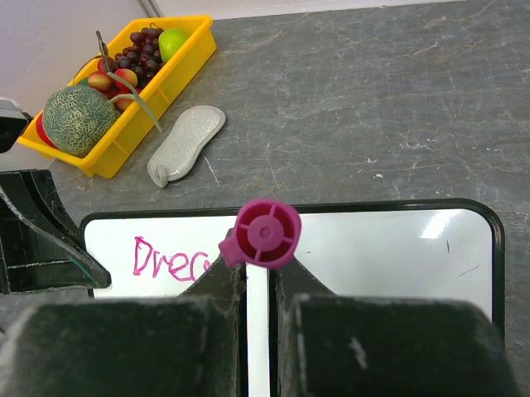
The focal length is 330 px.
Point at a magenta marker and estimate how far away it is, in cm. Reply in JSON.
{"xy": [265, 232], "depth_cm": 8.2}
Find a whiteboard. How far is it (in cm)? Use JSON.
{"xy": [389, 249], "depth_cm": 18.9}
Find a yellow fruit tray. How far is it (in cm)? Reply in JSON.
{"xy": [178, 74], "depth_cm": 58.9}
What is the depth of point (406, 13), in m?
0.52
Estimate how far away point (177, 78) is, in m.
0.59
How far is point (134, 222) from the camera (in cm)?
24.8
